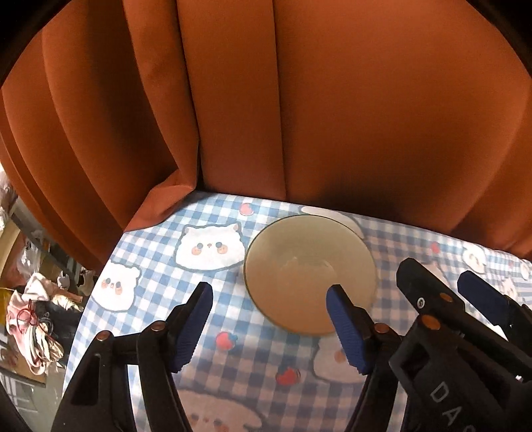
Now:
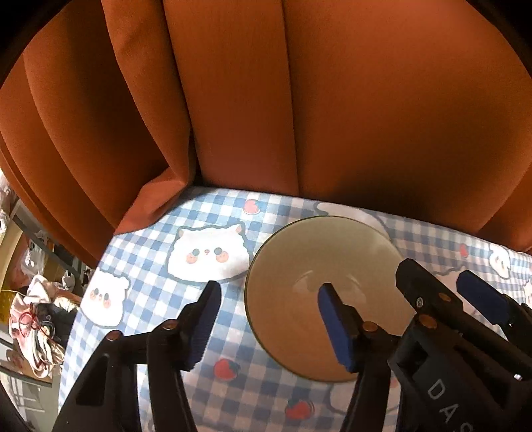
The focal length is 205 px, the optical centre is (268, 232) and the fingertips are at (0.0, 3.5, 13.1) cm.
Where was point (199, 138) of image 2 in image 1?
[204, 151]
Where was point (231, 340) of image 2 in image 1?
[230, 316]
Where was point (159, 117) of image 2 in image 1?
[175, 132]
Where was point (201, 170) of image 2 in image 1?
[204, 178]
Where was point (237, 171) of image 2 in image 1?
[235, 179]
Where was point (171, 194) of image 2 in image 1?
[178, 197]
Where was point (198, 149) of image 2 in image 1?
[203, 159]
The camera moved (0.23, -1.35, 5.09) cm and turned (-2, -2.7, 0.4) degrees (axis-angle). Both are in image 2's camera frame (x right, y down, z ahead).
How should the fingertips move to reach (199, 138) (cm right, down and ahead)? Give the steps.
In image 1: (204, 151)
Lens distortion: too large to triangulate
Estimated depth ~ 19.0 cm
Right of the camera ~ -7.3 cm
Down from the camera ~ -9.8 cm
From the fingertips = (right, down, depth) - fingertips = (-7.3, -9.8, 19.0) - (0.0, 3.5, 13.1) = (-7.3, -13.3, 5.9) cm
Is that point where the fingertips would close? no
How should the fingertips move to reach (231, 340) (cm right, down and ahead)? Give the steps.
In image 1: (230, 316)
Lens distortion: too large to triangulate
Estimated depth ~ 17.2 cm
Right of the camera ~ -3.5 cm
Down from the camera ~ 10.2 cm
From the fingertips = (right, down, depth) - fingertips = (-3.5, 10.2, 17.2) - (0.0, 3.5, 13.1) = (-3.5, 6.7, 4.1) cm
Is that point where the fingertips would close? no
